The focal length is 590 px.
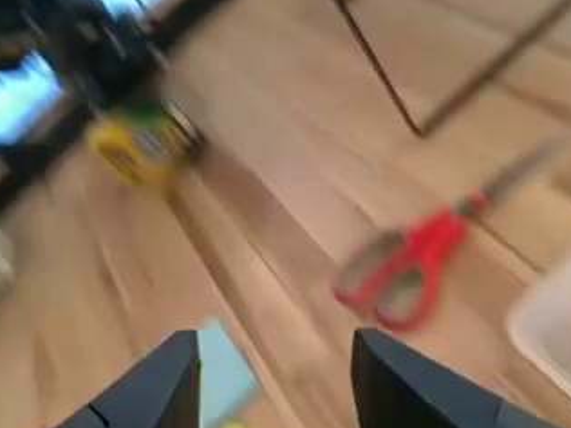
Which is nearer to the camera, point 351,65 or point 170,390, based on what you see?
point 170,390

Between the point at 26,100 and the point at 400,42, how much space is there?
52.1cm

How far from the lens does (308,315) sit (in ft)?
1.419

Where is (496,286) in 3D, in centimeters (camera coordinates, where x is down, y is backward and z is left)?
(4.6, -37.7, -13.0)

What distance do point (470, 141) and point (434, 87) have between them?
7.2 cm

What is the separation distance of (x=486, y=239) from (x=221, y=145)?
11.82 inches

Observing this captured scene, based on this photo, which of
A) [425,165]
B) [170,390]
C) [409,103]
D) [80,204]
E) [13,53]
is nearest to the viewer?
[170,390]

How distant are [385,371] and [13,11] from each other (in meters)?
0.570

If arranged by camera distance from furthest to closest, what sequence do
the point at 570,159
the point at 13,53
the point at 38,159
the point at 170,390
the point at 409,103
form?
the point at 38,159 → the point at 13,53 → the point at 409,103 → the point at 570,159 → the point at 170,390

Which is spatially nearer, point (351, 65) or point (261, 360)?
point (261, 360)

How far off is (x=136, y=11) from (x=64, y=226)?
33.1 cm

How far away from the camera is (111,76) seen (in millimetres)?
753

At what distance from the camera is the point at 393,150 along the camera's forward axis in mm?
483

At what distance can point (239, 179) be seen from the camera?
0.559 meters

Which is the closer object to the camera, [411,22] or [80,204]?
[411,22]

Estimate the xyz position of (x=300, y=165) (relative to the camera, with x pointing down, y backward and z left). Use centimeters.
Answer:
(-4.2, -52.7, -1.2)

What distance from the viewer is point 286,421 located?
0.391 m

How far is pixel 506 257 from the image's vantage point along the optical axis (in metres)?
0.384

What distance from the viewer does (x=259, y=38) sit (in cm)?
68.0

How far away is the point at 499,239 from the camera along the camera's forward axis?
39.5 centimetres

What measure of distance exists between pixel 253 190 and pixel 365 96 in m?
0.129

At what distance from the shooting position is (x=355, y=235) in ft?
1.489

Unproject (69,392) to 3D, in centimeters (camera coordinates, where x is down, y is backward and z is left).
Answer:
(16.4, -51.1, 19.8)
